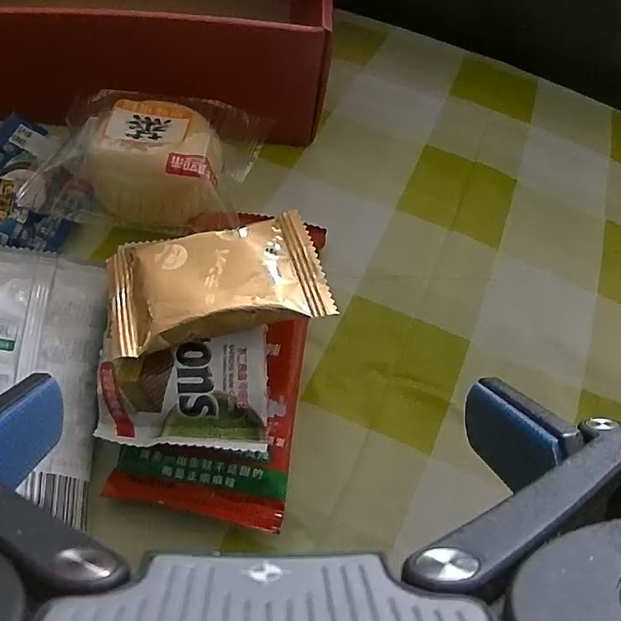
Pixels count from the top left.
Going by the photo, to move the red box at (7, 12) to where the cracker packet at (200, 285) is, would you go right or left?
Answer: Right
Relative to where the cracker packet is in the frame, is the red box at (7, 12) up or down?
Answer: Up
